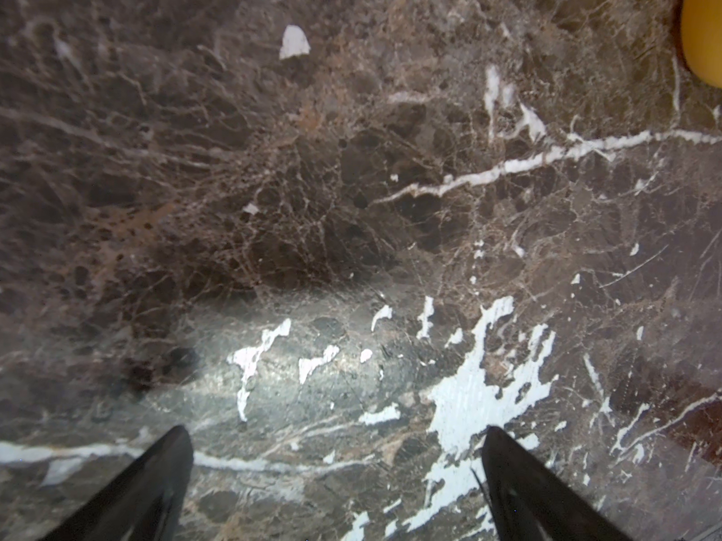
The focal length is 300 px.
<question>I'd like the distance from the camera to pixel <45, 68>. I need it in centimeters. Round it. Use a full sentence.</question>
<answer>The depth of pixel <45, 68> is 7 centimeters.</answer>
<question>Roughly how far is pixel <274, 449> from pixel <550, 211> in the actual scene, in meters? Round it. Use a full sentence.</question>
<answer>As the crow flies, pixel <274, 449> to pixel <550, 211> is 0.17 meters.</answer>
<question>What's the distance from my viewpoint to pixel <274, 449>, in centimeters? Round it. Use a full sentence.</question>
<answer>In this image, the depth of pixel <274, 449> is roughly 13 centimeters.</answer>
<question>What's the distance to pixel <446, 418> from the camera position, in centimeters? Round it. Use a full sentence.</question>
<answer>Pixel <446, 418> appears at a camera distance of 17 centimeters.</answer>
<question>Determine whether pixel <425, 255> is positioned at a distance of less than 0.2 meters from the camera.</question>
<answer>yep</answer>
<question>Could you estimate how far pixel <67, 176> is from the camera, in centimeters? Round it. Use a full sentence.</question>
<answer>From the lens, pixel <67, 176> is about 8 centimeters away.</answer>
